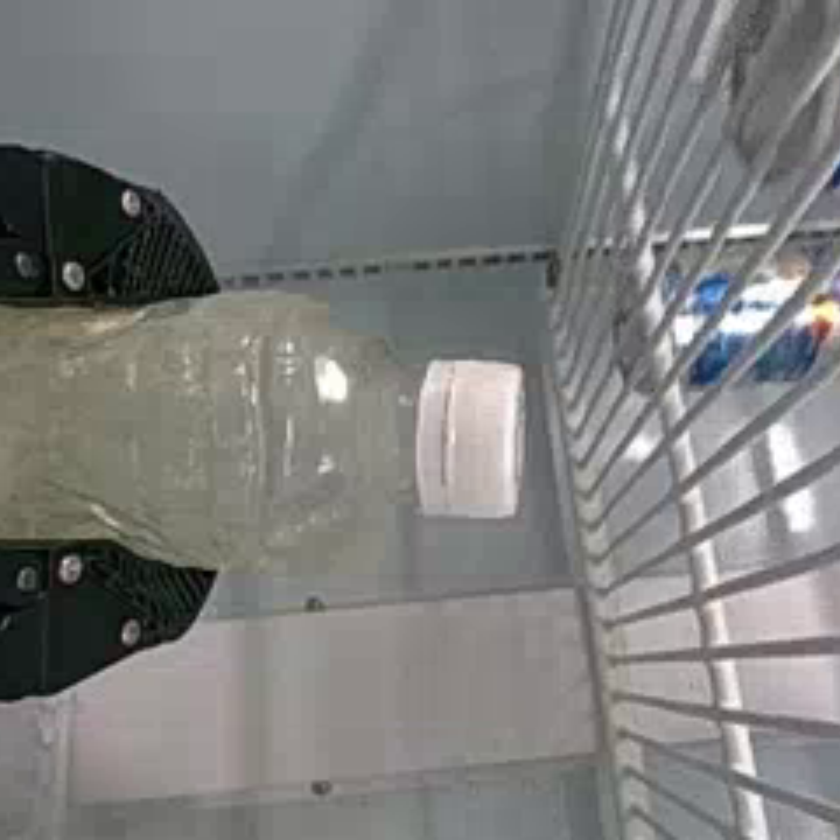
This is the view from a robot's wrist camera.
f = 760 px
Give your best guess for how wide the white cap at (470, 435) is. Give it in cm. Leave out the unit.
1.9
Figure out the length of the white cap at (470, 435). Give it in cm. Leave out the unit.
2.9
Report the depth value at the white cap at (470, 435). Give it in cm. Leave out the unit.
13.8
